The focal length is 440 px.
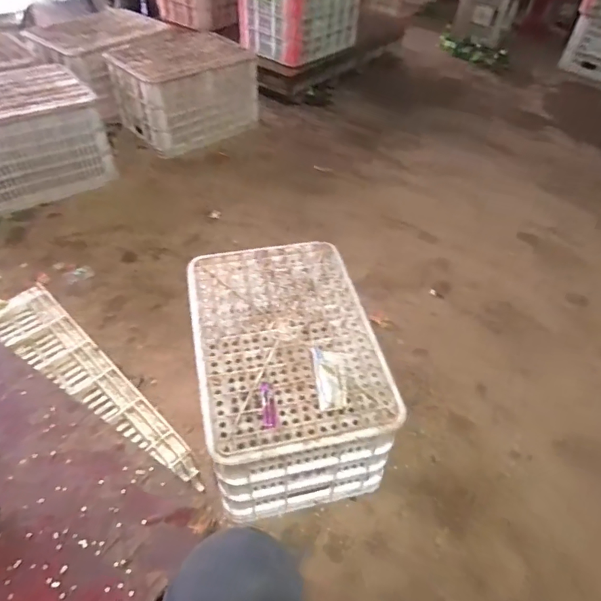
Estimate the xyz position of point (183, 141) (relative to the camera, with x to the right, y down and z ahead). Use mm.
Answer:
(-442, -599, 1785)

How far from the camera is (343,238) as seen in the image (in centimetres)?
146.9

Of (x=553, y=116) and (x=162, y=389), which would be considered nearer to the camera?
(x=162, y=389)

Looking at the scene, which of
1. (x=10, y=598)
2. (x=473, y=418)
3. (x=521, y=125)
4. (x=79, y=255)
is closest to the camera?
(x=10, y=598)

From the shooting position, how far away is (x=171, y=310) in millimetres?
1259

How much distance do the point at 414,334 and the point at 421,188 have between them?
739 mm

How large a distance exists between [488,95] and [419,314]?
1438 millimetres

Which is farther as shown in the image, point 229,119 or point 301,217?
point 229,119

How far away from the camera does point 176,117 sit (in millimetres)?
1711

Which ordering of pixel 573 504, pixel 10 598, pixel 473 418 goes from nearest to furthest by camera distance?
pixel 10 598
pixel 573 504
pixel 473 418

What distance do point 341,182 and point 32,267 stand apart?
105.2cm

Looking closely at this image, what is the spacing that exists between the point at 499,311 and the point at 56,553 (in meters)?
1.15

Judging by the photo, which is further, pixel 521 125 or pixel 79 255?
pixel 521 125

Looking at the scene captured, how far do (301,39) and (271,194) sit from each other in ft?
2.54

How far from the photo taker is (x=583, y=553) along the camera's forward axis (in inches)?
32.39

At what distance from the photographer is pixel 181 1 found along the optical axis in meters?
2.13

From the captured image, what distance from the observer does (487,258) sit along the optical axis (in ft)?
4.57

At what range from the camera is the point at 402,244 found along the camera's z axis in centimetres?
147.0

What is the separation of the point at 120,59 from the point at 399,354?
1.46 metres

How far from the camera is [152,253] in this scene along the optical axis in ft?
4.67

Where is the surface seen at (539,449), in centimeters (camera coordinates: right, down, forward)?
(54.8, 34.2, 96.2)

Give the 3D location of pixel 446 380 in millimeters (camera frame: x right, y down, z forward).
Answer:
(375, 207, 1102)

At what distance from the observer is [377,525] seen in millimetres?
847
